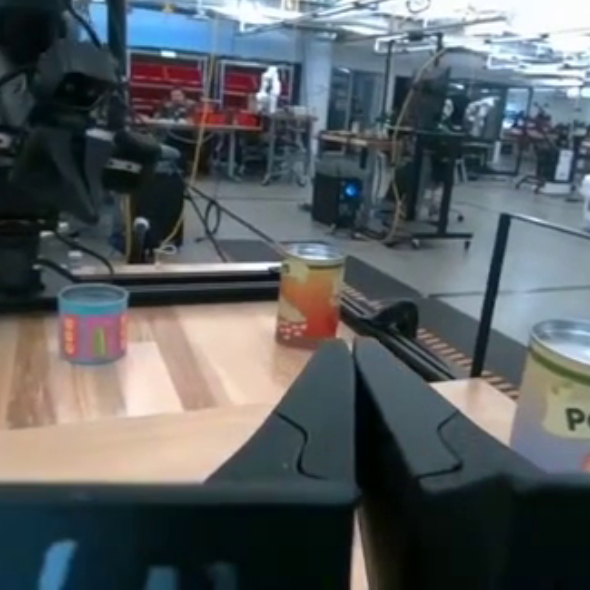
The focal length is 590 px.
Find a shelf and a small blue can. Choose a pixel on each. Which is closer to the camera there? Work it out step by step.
Shelf: pixel (224, 431), depth ~ 36.9 cm
Small blue can: pixel (91, 322), depth ~ 54.6 cm
Comparison: 36.9 < 54.6
Closer: shelf
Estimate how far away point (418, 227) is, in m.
4.504
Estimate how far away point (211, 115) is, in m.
4.758
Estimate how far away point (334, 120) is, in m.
5.054
